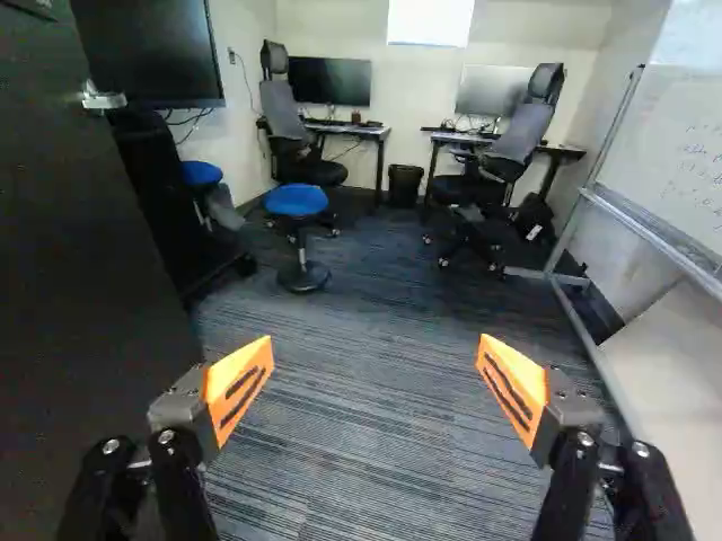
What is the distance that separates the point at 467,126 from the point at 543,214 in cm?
115.5

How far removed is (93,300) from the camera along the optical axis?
2.130 ft

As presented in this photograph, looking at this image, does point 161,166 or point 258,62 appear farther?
point 258,62

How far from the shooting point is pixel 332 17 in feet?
8.004

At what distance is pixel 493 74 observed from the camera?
2290mm

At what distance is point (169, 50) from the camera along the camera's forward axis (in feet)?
4.066

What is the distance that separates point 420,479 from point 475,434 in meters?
0.278

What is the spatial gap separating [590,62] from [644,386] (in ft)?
8.797

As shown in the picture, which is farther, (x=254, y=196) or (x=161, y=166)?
(x=254, y=196)

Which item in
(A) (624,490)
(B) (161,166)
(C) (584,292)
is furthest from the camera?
(C) (584,292)

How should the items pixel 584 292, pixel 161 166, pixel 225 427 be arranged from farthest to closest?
pixel 584 292 > pixel 161 166 > pixel 225 427

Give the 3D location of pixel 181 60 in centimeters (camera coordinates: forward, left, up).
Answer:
(130.6, 94.2, 110.7)

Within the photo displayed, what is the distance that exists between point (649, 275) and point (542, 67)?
1327 mm

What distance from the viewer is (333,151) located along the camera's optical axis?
3147 mm

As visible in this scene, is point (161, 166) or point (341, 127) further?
point (341, 127)

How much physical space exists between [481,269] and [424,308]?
2.204 feet

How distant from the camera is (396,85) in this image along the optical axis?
263.1 centimetres

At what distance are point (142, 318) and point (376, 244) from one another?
5.475ft

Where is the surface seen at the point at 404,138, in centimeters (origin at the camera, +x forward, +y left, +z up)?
(288.1, -36.3, 155.1)

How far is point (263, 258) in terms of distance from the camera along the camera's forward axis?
1.939 meters

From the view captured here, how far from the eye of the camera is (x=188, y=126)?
181.5 cm

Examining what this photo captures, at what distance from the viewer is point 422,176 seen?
2990mm

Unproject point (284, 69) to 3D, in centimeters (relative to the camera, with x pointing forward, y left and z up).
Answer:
(189.7, 61.0, 151.9)
